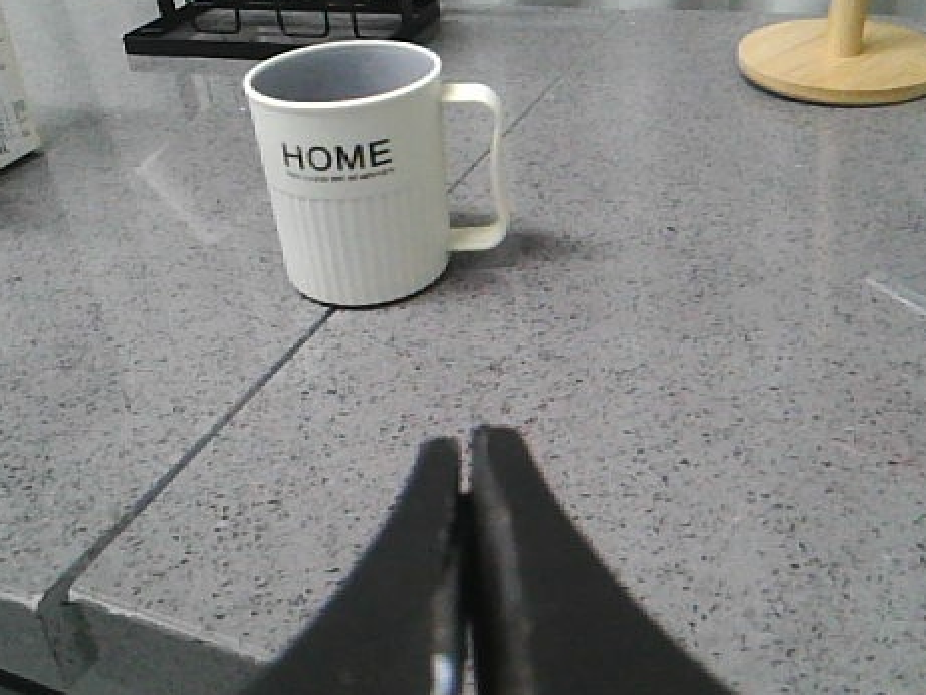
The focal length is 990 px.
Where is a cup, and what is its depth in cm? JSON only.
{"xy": [346, 113], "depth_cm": 38.3}
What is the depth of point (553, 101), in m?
0.629
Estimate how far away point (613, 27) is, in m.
0.747
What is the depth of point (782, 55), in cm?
63.1
